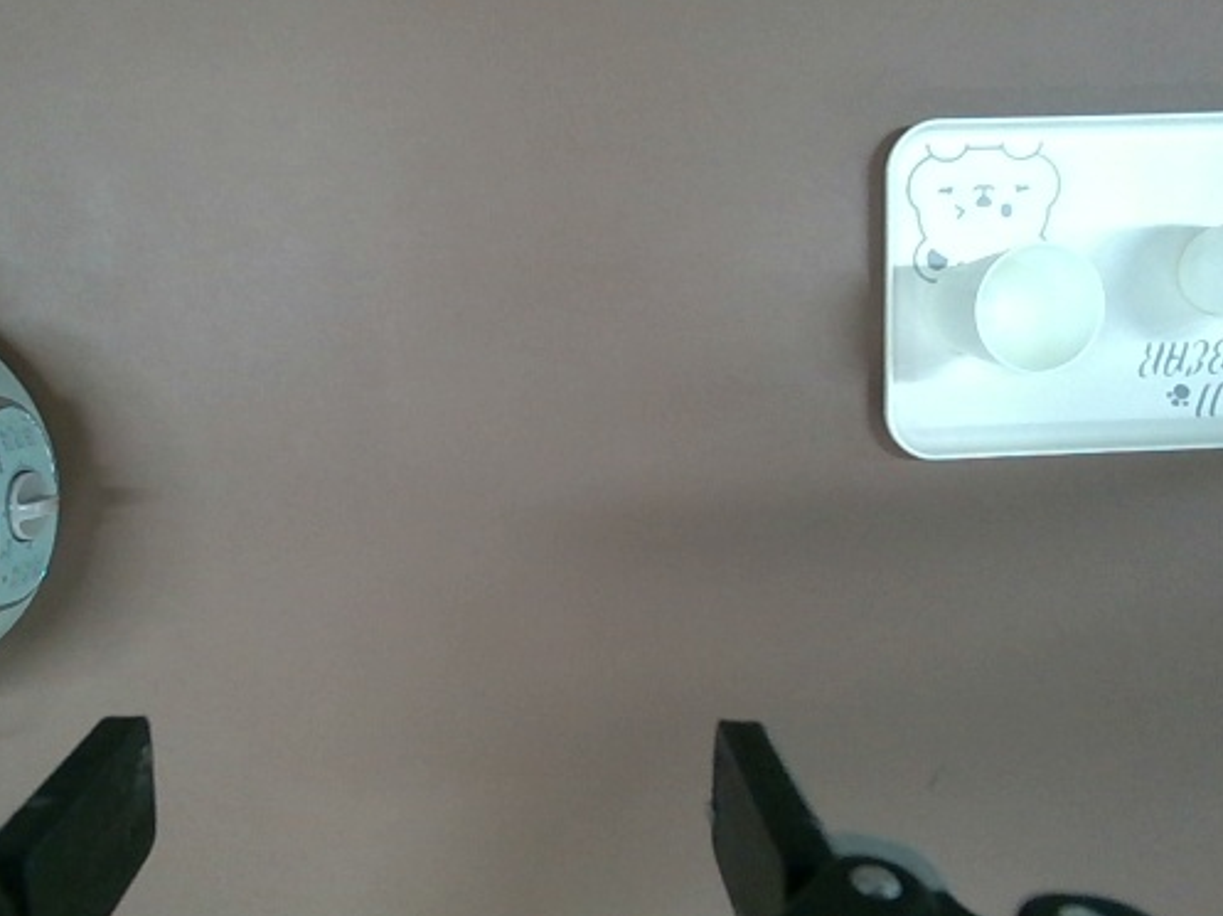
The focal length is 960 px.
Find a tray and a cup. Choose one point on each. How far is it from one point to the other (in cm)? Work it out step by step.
Tray: pixel (953, 402), depth ≈ 63.6 cm
Cup: pixel (1039, 304), depth ≈ 56.8 cm
Offset in the image plane ≈ 6.1 cm
Depth offset = 63.6 - 56.8 = 6.8 cm
Straight-line distance = sqrt(offset in the image plane^2 + depth offset^2) = sqrt(6.1^2 + 6.8^2) = 9.1 cm
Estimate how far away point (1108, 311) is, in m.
0.64
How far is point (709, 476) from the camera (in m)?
0.64
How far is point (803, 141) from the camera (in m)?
0.62
